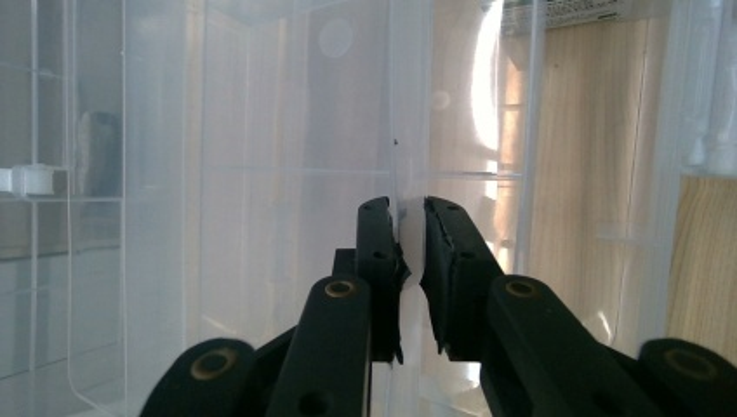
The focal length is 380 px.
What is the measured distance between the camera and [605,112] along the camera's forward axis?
0.742ft

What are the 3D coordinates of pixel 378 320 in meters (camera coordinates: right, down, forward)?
(0.002, 0.024, 0.081)

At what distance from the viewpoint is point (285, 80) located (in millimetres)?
194

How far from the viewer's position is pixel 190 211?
0.755 ft

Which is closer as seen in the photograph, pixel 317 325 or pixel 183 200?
pixel 317 325

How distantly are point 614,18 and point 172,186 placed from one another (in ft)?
0.94

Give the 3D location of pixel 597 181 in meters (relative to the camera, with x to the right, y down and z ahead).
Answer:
(0.139, -0.016, 0.230)

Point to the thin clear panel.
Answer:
(400, 174)

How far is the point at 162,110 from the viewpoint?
234 millimetres

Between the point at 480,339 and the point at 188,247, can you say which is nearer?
the point at 480,339

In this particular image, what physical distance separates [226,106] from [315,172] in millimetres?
72

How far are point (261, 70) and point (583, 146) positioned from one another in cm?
19.6

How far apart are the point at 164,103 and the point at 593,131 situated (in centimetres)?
26.5

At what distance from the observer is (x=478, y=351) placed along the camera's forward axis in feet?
0.26

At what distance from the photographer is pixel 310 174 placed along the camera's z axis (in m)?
0.19

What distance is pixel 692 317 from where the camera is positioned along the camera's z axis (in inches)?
8.18

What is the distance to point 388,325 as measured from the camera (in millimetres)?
82

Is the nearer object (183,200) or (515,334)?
(515,334)
